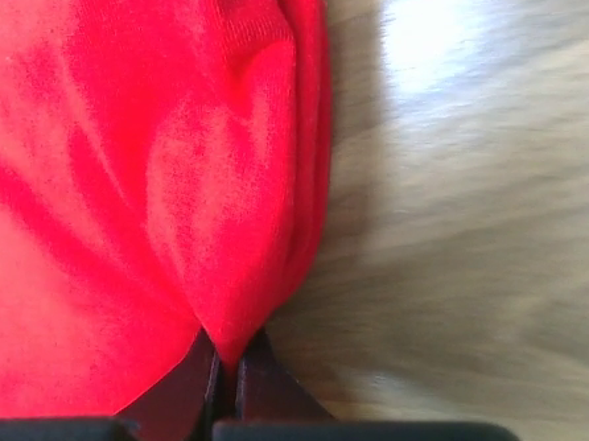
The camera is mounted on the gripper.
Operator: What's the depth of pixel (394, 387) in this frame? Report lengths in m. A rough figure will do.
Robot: 0.14m.
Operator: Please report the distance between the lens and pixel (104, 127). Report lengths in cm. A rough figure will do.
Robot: Roughly 13cm from the viewpoint.
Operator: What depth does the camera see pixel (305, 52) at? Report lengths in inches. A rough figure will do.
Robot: 4in or so.
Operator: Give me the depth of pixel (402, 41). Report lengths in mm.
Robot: Roughly 108mm from the viewpoint.
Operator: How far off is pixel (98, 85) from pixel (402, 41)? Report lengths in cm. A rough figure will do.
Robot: About 7cm, straight-line.
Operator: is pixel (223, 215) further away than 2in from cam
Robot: Yes.
